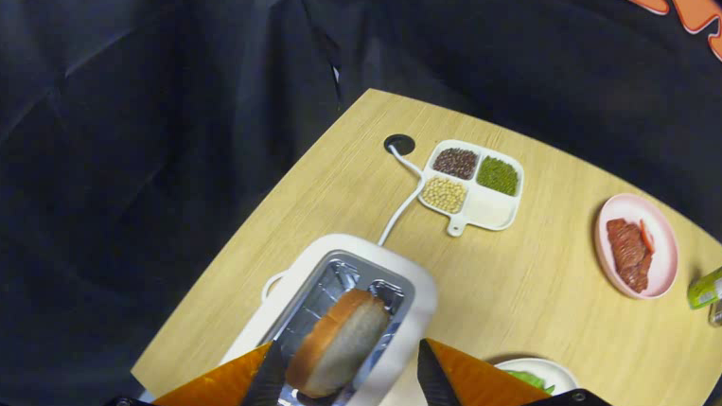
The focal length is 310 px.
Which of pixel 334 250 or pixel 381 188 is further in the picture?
pixel 381 188

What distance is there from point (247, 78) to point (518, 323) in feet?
2.797

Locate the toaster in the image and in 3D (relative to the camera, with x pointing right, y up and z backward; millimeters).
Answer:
(398, 332), at (28, -106, -204)

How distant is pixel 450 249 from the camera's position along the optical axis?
41.9cm

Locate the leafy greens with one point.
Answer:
(529, 379)

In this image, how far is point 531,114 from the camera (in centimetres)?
59.6

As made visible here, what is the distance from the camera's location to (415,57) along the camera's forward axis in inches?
28.49

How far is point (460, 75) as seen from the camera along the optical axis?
0.666m

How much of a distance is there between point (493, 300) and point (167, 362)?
485mm

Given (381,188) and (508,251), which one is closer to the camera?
(508,251)

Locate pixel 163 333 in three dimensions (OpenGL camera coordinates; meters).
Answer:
(-0.309, -0.230, -0.372)

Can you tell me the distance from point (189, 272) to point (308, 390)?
0.817 m

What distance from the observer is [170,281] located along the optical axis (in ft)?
2.509

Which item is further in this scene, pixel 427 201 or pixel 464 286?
pixel 427 201

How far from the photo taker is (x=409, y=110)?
61.9cm

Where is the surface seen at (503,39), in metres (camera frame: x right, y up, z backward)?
(0.288, 0.381, -0.493)

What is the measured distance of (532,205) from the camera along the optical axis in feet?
1.466

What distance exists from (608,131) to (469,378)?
646mm

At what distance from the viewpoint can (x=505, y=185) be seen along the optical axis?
457 millimetres

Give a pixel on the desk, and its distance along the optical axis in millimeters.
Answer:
[540,284], 368 millimeters
